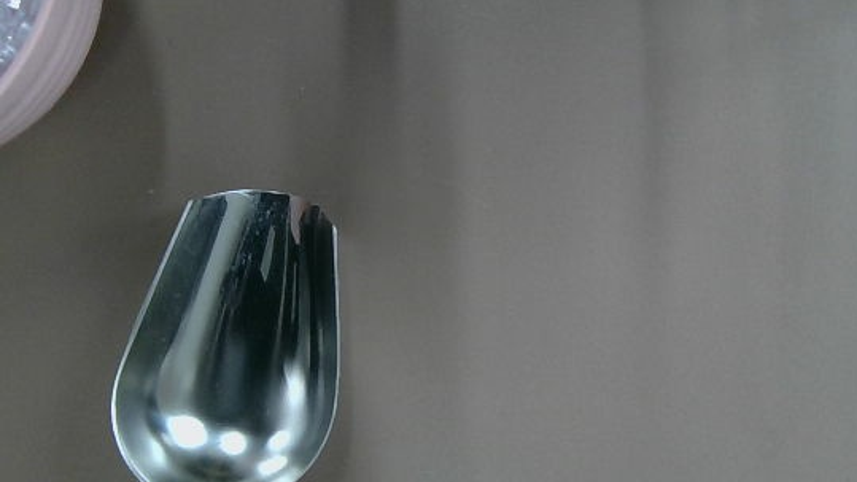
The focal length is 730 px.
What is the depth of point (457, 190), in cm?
36.5
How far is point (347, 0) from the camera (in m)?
0.36
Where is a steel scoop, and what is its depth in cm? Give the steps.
Pixel: (240, 353)
Opposite edges: (112, 397), (307, 470)
Apparent span = √((307 - 112)² + (470 - 397)²) = 208 px
True span ≈ 9.1 cm
Distance from the camera = focal length · true span / apparent span = 730 · 9.1 / 208 = 31.9 cm
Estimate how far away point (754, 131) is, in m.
0.37
